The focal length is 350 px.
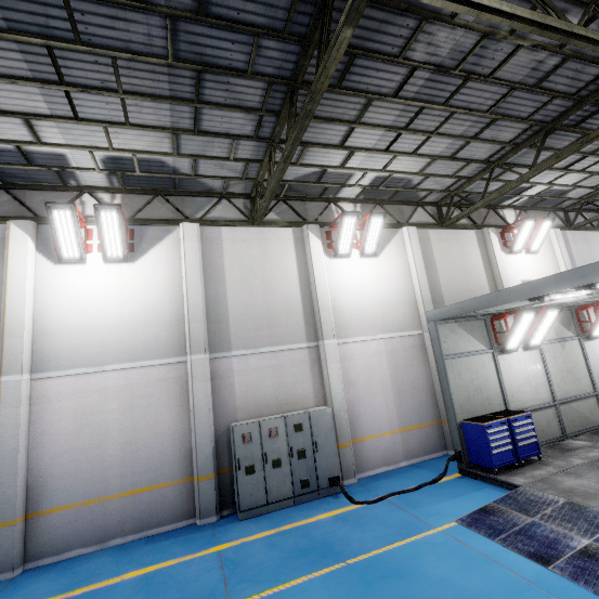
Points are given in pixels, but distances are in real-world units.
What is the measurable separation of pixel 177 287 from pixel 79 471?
4955 mm

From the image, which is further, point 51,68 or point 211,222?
point 211,222

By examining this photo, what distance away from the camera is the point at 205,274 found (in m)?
10.3

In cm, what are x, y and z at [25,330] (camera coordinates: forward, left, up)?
(853, 656, -73)

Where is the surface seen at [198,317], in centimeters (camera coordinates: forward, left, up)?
(979, 280, -49)

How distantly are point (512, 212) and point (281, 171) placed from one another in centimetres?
1223

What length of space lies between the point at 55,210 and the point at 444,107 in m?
9.78

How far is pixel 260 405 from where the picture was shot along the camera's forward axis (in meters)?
10.0

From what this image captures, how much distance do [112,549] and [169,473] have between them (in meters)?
1.79

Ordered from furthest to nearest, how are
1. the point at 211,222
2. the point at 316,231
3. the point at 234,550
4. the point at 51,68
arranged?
the point at 316,231, the point at 211,222, the point at 234,550, the point at 51,68

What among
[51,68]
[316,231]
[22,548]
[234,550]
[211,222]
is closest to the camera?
[51,68]

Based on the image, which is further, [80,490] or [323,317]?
[323,317]

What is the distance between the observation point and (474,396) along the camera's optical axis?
9.98 m

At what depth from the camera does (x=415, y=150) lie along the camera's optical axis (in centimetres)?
993

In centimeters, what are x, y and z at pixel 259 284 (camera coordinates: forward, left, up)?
(1079, 123, 49)

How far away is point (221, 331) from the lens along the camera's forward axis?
1013 centimetres

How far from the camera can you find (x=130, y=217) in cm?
1002

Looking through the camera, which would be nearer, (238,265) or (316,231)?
(238,265)

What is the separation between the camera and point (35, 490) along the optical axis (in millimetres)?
8140

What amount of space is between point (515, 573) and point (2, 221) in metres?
13.0

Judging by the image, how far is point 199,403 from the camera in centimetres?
933

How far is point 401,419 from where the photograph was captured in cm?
1125

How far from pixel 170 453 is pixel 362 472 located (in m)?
5.50
